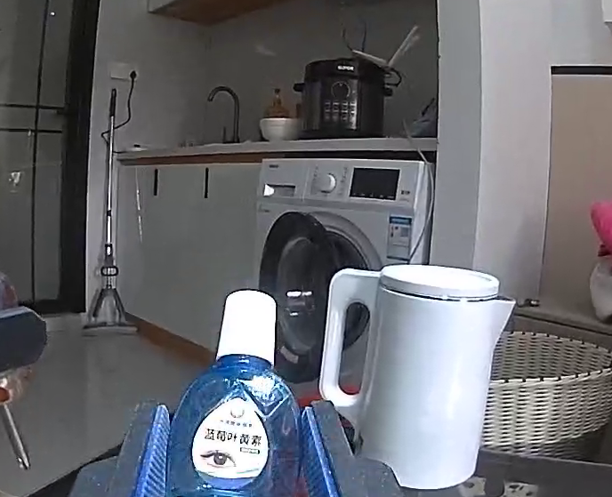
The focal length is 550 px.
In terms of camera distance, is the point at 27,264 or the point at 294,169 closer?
the point at 294,169

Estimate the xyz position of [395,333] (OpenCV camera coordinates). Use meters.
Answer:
(0.093, 0.086, 0.553)

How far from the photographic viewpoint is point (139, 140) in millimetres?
2682

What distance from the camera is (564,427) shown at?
96.6 cm

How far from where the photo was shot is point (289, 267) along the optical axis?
1636 mm

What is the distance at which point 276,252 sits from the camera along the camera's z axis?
5.389ft

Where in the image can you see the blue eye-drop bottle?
(233,450)

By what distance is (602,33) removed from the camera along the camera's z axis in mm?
1486

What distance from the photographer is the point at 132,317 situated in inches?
101.76

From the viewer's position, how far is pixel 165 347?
7.876 feet

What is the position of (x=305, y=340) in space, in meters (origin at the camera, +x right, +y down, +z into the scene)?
(0.001, 0.261, 1.534)

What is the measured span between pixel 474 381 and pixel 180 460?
48.6 centimetres

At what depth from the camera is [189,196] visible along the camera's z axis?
7.241ft

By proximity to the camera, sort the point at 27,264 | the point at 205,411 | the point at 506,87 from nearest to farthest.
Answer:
the point at 205,411
the point at 506,87
the point at 27,264

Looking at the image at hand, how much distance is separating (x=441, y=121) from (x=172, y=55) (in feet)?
6.32

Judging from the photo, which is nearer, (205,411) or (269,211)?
(205,411)

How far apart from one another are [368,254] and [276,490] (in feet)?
4.42

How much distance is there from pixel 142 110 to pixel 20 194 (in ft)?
2.52
